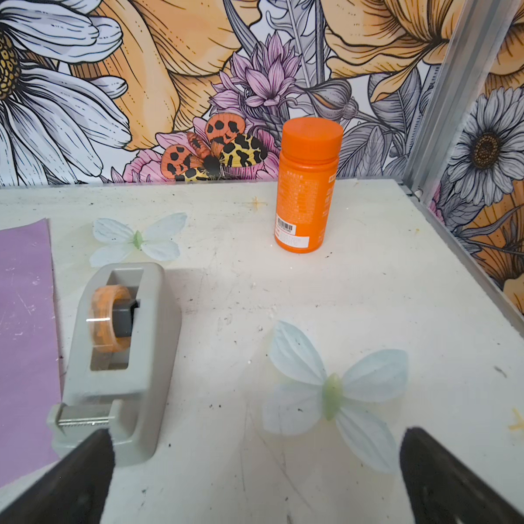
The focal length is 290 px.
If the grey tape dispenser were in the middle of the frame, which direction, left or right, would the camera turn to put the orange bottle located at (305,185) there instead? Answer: right
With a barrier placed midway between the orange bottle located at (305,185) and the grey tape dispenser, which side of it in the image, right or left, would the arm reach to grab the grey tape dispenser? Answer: left
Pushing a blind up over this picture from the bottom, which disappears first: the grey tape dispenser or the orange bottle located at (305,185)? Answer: the grey tape dispenser
